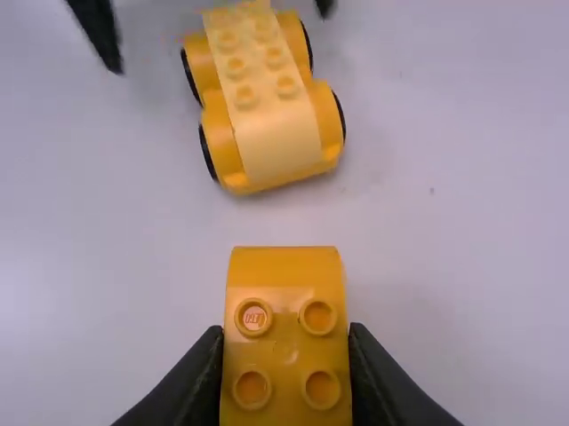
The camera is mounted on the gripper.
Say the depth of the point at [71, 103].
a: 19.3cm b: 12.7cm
a
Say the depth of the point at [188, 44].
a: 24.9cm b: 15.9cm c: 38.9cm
b
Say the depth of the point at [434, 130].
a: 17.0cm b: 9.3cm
a
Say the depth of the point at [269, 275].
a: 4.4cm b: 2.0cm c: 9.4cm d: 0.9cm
c
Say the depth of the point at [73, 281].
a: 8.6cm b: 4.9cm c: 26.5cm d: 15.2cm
d
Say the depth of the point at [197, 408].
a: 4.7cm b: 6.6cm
b
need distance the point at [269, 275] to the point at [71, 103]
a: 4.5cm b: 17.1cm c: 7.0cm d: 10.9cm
b
